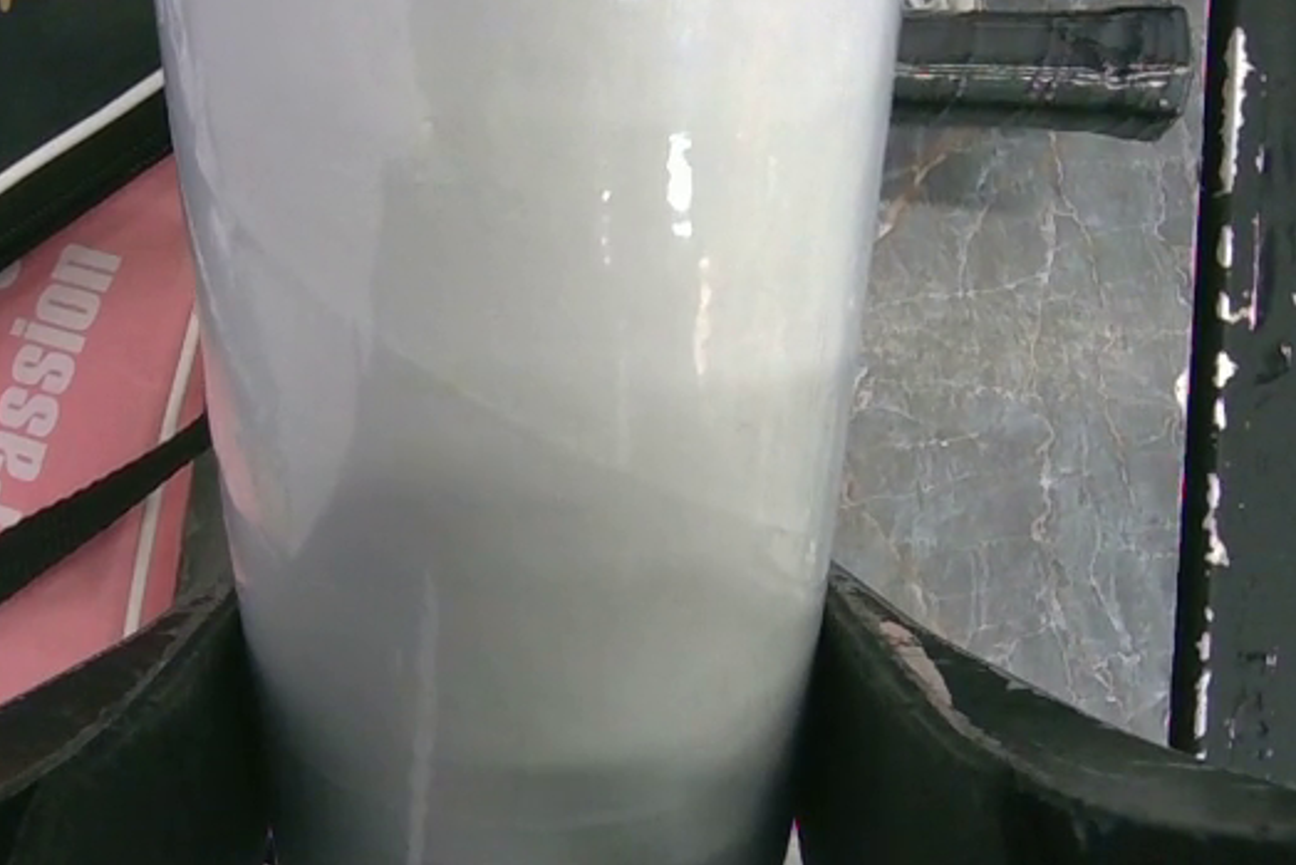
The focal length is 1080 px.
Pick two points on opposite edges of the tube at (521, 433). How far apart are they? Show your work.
True size ≈ 5.4 cm
Edge pixels: (214, 433), (843, 433)
Apparent size = 843 - 214 = 629 px
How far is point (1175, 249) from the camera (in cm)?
29.0
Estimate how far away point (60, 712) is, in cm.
8.5
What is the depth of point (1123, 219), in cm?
29.0
